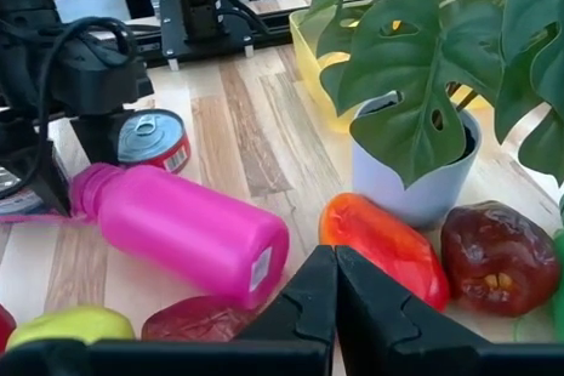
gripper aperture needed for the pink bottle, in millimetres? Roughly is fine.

64 mm

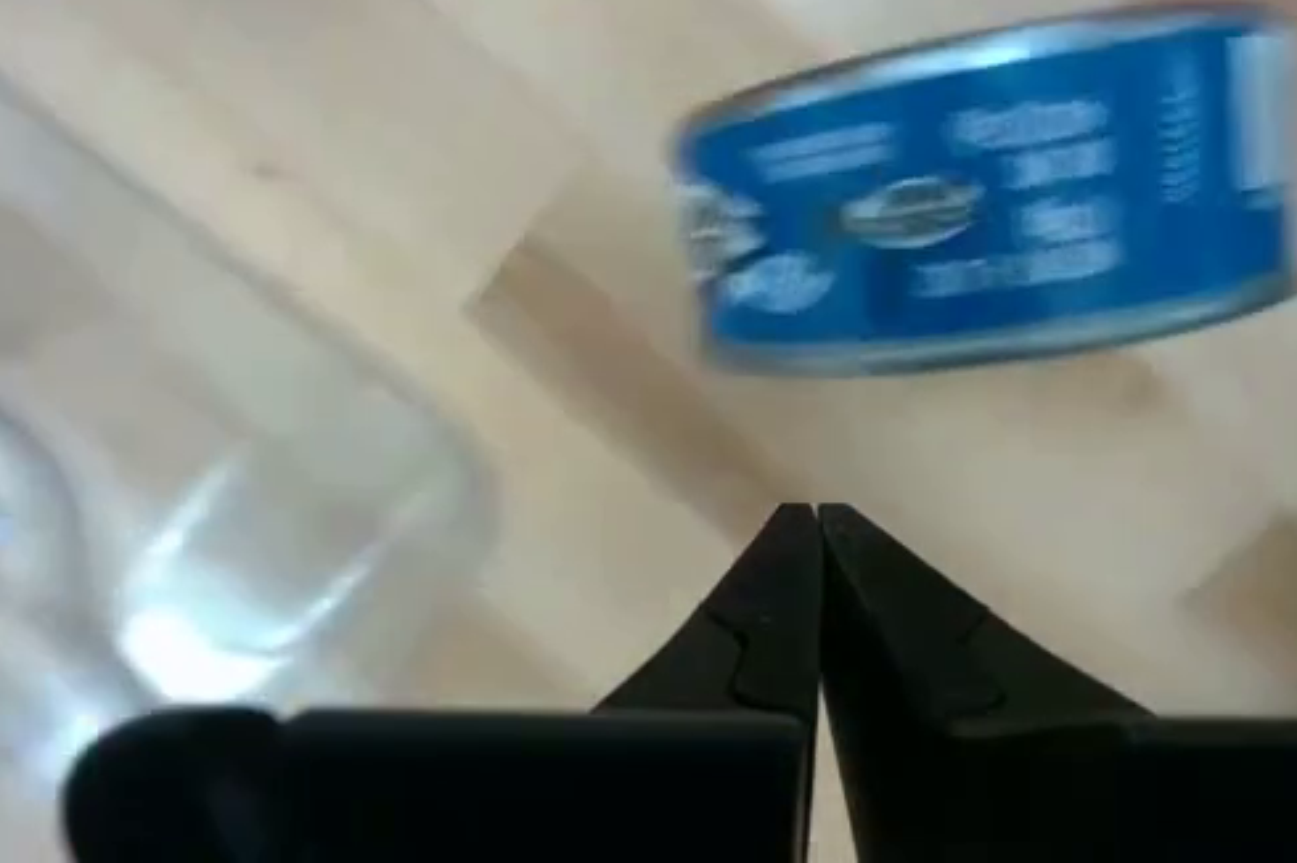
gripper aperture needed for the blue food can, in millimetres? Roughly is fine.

33 mm

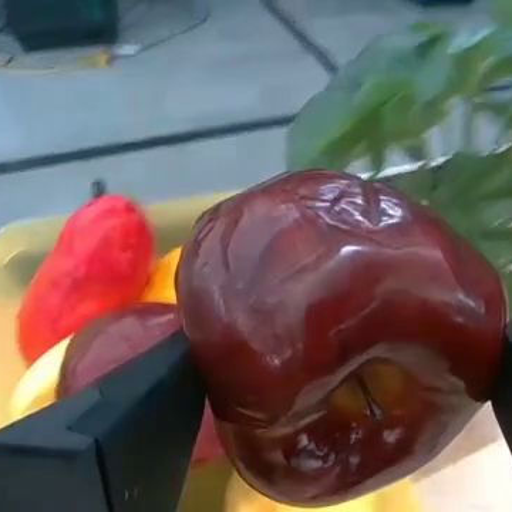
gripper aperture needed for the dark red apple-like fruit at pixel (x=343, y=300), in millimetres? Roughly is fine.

62 mm

